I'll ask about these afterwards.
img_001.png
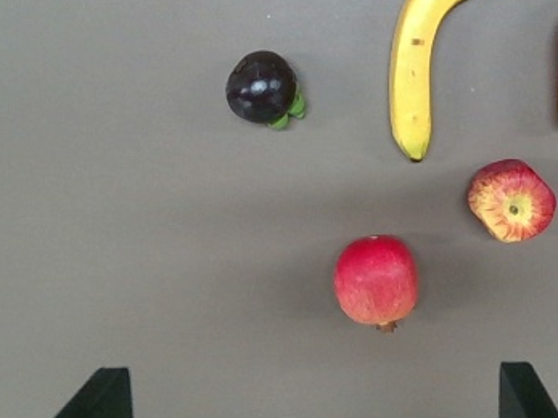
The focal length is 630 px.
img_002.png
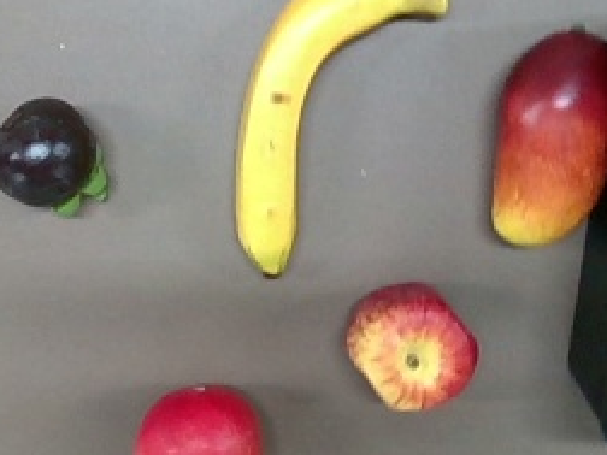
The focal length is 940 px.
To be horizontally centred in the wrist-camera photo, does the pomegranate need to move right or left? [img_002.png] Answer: Right
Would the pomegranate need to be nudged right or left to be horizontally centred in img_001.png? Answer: Left
